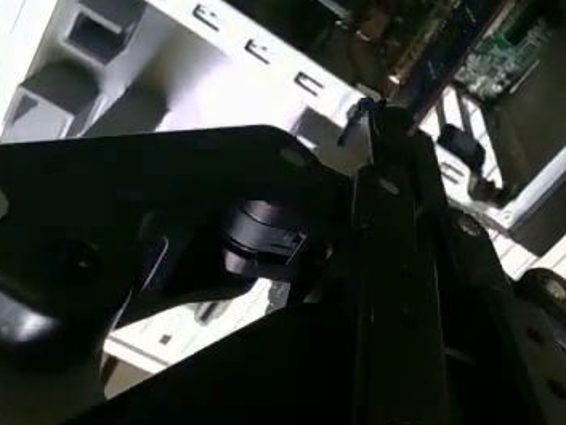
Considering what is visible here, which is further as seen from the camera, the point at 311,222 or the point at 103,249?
the point at 311,222

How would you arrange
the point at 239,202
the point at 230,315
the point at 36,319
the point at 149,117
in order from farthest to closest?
the point at 230,315 > the point at 149,117 > the point at 239,202 > the point at 36,319

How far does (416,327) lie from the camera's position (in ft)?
0.26

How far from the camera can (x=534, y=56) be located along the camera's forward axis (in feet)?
1.23

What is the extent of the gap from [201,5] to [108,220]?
0.17 meters

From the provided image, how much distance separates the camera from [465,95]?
0.39 m

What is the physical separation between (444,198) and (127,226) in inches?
2.74

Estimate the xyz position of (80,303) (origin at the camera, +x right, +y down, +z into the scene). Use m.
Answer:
(-0.021, 0.010, 0.071)

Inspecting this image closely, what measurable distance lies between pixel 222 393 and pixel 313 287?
0.04 metres

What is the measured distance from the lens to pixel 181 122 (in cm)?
44.9

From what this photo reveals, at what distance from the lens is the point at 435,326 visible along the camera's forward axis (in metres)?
0.08

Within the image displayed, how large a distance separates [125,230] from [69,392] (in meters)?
0.02

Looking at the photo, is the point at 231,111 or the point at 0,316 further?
the point at 231,111

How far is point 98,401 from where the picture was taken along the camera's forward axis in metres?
0.07

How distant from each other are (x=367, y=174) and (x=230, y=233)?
0.100 ft

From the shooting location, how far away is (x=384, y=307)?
8.2 cm

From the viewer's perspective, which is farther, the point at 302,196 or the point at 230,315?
the point at 230,315

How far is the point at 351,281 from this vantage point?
0.09 m

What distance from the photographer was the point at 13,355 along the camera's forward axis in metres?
0.07

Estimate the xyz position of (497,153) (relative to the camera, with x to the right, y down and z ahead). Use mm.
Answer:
(120, -33, 343)

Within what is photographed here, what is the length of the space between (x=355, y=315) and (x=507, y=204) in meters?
0.20

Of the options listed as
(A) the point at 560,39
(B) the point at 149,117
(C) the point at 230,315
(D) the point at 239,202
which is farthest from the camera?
(C) the point at 230,315

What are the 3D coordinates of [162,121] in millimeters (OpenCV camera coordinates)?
(-80, -63, 444)
